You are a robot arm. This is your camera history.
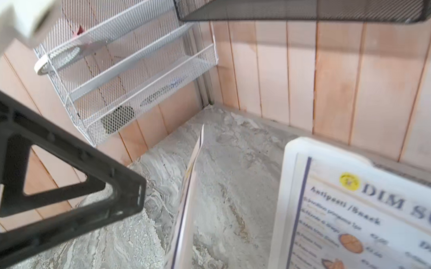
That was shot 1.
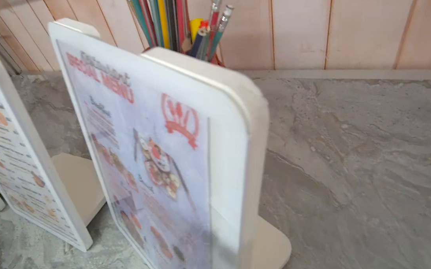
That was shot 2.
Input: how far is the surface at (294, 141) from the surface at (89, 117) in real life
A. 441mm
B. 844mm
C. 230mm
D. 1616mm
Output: C
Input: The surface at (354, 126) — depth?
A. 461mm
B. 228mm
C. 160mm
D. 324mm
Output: D
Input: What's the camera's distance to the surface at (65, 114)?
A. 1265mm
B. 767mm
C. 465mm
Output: C
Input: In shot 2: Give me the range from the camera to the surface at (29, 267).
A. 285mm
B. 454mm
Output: A
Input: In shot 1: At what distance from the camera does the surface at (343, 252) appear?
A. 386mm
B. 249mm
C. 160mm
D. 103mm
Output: B
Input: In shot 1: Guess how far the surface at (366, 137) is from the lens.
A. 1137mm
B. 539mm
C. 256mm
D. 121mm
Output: B
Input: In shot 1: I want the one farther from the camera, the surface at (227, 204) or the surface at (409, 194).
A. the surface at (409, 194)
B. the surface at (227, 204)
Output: B
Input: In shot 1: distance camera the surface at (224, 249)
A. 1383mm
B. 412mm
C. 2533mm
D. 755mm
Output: B
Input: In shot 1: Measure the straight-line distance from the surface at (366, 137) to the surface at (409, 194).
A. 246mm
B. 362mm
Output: B
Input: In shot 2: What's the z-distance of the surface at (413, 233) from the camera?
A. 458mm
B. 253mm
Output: B
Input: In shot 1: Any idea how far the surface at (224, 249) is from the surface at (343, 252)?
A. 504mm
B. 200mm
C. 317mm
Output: B
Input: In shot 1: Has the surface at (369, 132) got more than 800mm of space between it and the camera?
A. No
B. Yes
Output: A
